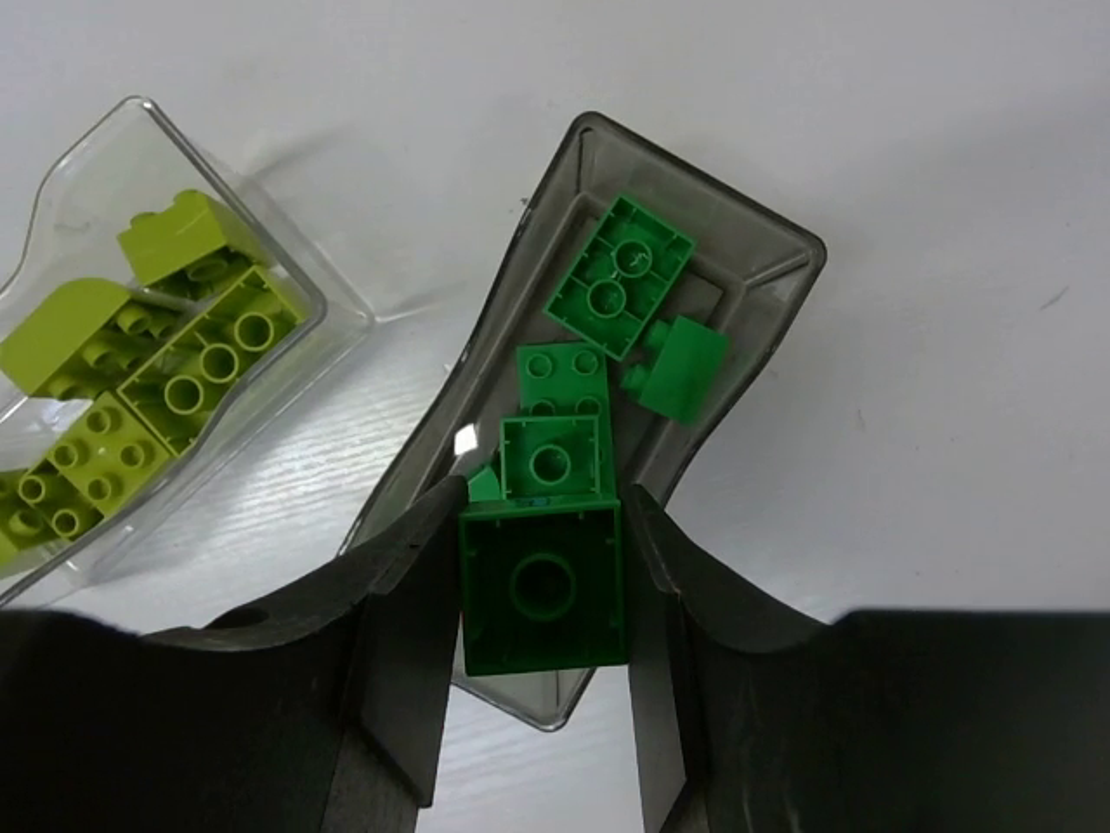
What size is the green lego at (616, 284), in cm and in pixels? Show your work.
Real size ≈ 4.6 cm
Edge pixels: (583, 336), (658, 220)
Size in the image = √((658 - 583)² + (336 - 220)²) = 138 px
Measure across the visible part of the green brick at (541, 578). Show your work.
Real size ≈ 3.2 cm
Edge pixels: (536, 498), (547, 669)
Size in the image = √((547 - 536)² + (669 - 498)²) = 171 px
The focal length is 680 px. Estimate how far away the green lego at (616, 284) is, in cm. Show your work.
Depth = focal length · real size / size in the image = 680 · 4.6 / 138 = 22.7 cm
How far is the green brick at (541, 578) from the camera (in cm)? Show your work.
Depth = focal length · real size / size in the image = 680 · 3.2 / 171 = 12.7 cm
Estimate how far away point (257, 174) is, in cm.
24.7
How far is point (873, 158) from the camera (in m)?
0.25
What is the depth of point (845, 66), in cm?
24.9
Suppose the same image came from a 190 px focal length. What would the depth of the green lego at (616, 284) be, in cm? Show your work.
Depth = focal length · real size / size in the image = 190 · 4.6 / 138 = 6.3 cm
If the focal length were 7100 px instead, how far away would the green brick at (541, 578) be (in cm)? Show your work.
Depth = focal length · real size / size in the image = 7100 · 3.2 / 171 = 132.9 cm
